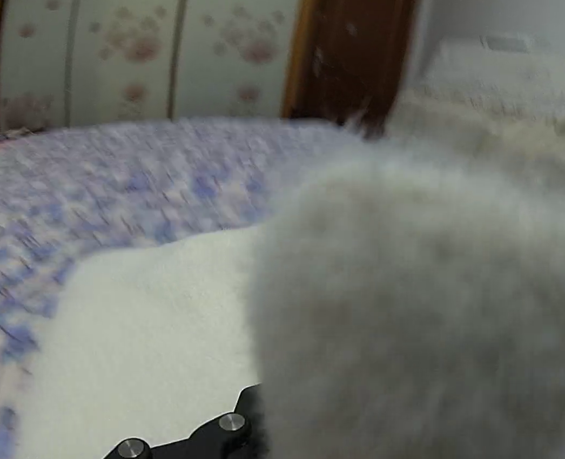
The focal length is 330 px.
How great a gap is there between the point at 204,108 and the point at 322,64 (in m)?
1.115

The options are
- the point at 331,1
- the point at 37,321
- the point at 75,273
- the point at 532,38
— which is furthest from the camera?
the point at 331,1

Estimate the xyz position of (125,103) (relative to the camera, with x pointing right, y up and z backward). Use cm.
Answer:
(-96.8, 79.4, -178.4)

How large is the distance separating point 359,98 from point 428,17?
3.318ft

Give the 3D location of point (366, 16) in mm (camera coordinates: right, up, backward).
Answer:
(634, 1815, -2307)

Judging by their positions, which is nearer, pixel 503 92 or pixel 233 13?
pixel 503 92

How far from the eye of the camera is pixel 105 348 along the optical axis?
23.8 centimetres

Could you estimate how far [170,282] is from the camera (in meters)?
0.319

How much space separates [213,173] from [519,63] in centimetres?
141.0

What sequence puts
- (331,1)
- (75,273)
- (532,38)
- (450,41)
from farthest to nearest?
(331,1)
(450,41)
(532,38)
(75,273)

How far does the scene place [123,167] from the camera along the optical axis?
708mm

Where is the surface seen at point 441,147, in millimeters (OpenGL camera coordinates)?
(692, 385, -1329)

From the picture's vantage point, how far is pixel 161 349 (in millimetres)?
244

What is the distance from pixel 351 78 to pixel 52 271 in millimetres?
2709

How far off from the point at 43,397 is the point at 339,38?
9.310 feet

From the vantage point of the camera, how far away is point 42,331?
24.4cm

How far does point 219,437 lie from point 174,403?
6.29 inches

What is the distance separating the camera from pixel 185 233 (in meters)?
0.421

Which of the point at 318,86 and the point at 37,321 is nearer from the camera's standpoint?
the point at 37,321

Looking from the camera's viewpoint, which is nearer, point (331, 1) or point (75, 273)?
point (75, 273)

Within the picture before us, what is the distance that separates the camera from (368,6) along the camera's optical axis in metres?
2.269

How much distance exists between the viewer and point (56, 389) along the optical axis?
0.629ft

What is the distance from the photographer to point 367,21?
2.331 metres
